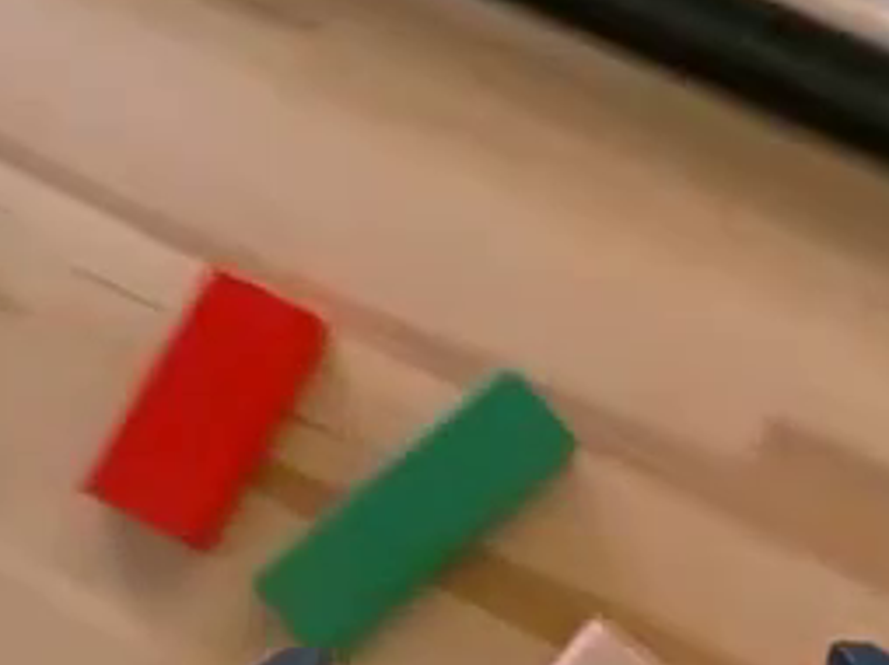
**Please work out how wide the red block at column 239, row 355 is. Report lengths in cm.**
About 3.2 cm.

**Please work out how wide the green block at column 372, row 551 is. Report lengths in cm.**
About 2.5 cm.

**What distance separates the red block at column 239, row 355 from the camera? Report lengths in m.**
Maybe 0.260 m.

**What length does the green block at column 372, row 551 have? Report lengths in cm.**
close to 7.4 cm

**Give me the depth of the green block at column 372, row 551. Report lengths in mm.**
Roughly 251 mm from the viewpoint.

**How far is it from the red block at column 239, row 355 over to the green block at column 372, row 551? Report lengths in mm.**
Roughly 55 mm in a straight line.

